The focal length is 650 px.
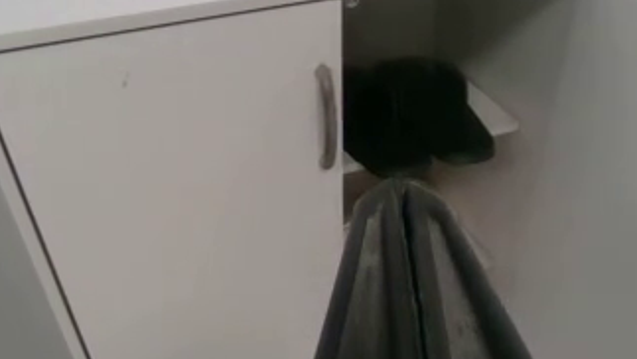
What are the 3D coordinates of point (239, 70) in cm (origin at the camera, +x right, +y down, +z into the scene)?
(-4.9, -6.8, 41.7)

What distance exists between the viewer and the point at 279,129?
17.67 inches

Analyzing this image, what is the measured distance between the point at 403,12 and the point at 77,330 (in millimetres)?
454

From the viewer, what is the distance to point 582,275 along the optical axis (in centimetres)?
63.1

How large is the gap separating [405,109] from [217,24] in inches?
10.11

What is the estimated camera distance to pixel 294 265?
519 millimetres

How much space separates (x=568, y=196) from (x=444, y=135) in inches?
5.50

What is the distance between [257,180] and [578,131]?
0.979 feet

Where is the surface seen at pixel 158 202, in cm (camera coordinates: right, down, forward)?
(-10.8, 1.6, 44.5)

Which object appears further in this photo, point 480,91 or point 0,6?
point 480,91

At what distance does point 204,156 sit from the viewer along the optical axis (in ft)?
1.441

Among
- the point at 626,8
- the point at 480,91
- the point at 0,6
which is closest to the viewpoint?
the point at 0,6

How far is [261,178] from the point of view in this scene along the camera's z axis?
1.524 ft

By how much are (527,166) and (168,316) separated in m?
0.375

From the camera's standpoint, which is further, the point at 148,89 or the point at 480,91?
the point at 480,91

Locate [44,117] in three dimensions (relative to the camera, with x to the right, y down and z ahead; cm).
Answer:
(-16.0, -3.6, 38.9)

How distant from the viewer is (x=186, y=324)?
51.2 cm

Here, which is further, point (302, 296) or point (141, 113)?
point (302, 296)

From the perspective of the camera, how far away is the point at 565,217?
0.626 meters

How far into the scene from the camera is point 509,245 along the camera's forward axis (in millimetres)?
707

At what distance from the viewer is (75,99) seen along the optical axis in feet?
1.280

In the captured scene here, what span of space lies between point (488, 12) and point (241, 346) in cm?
39.3

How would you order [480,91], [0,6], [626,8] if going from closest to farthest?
[0,6], [626,8], [480,91]
